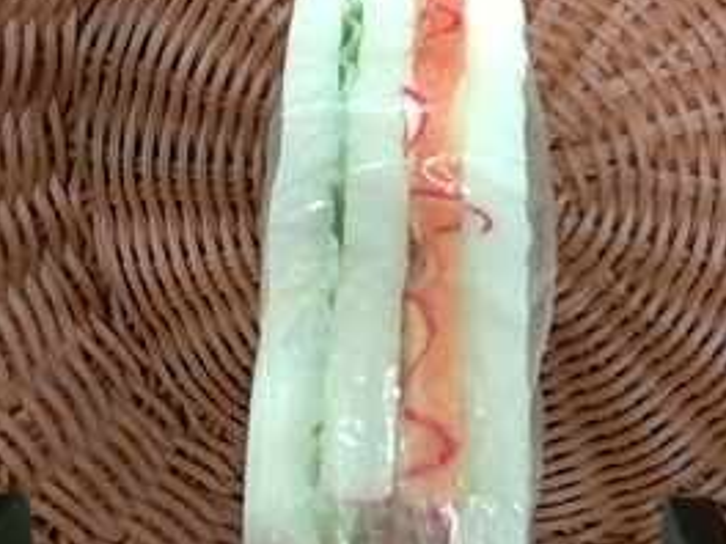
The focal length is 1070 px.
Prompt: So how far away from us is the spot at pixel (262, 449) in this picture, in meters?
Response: approximately 0.183 meters

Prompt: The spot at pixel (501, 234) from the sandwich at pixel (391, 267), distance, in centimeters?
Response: approximately 2.1 centimeters

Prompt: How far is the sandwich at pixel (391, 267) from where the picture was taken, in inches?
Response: approximately 7.6 inches

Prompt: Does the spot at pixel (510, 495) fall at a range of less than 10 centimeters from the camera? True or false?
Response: false

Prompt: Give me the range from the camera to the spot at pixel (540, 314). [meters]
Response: approximately 0.198 meters

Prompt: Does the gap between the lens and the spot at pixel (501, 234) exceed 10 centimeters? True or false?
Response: true

